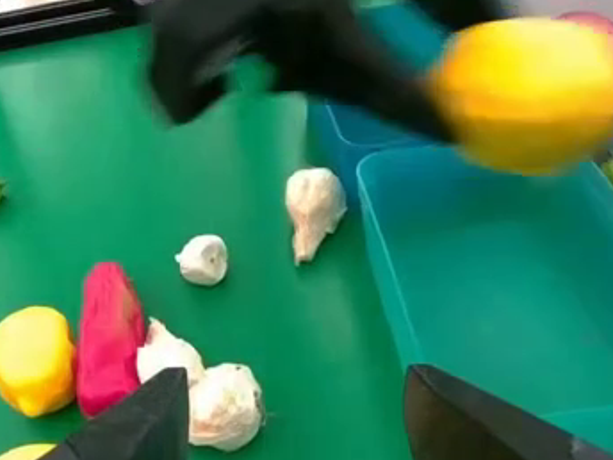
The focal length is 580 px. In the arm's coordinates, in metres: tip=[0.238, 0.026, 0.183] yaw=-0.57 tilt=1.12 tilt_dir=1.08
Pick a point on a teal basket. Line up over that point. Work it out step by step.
Teal basket: at (540, 296)
Where the gripper would land: below the image
Gap right in the image ≈ 0.141 m
Gap up in the image ≈ 0.172 m
Image right, in the arm's axes = (cos(yaw), sin(yaw)) = (cos(-0.57), sin(-0.57)) = (0.842, -0.540)
Image up, in the arm's axes = (-sin(yaw), cos(yaw)) = (0.540, 0.842)
Move = gap right × image right + gap up × image up = 0.141 × (0.842, -0.540) + 0.172 × (0.540, 0.842) = (0.212, 0.069) m
Goal = tip + move = (0.238, 0.026) + (0.212, 0.069) = (0.450, 0.095) m
Distance to move = √(0.212² + 0.069²) = 0.223 m
Lined up to begin with (within 0.02 m)? 0.223 ≥ 0.02, so no
